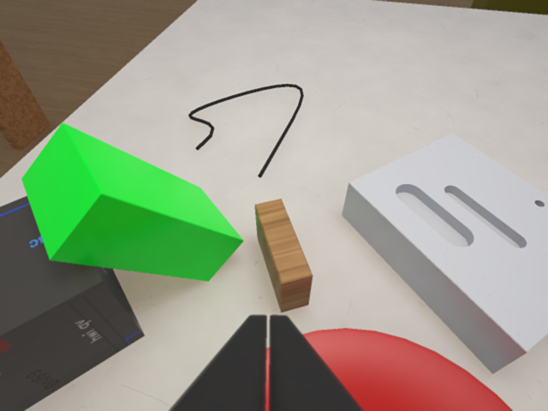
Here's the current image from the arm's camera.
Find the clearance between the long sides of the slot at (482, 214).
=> 1.3 centimetres
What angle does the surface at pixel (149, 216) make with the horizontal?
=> 90°
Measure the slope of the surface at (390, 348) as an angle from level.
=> 9°
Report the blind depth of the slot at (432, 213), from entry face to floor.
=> 1.0 centimetres
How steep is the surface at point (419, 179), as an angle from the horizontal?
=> 0°
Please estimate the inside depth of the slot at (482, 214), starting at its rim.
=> 0.8 centimetres
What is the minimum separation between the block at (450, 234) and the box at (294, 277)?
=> 5.7 centimetres
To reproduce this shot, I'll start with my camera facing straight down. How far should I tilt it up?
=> 41°
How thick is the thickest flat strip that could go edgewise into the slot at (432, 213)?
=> 2.1 centimetres
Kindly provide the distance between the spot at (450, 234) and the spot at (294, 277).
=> 12.3 centimetres
